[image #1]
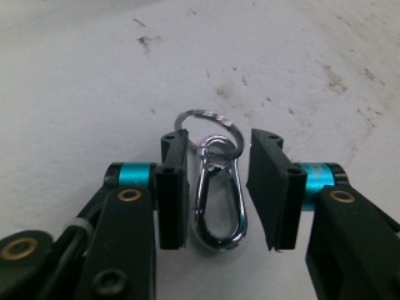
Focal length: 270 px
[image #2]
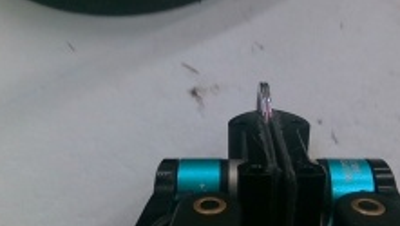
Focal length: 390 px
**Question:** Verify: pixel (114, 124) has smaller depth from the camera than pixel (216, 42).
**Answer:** Yes

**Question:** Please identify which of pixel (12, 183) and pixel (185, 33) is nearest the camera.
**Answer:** pixel (12, 183)

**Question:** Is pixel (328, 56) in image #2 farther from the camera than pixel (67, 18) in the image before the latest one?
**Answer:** Yes

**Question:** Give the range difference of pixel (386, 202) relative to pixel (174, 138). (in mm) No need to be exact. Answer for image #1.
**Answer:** 46

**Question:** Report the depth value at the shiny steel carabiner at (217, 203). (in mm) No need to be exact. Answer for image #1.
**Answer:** 105

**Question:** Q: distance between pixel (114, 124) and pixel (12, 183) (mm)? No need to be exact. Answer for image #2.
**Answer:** 40

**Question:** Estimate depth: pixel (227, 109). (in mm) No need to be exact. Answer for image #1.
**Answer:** 138

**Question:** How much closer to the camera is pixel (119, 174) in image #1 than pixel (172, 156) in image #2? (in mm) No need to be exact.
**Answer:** 63

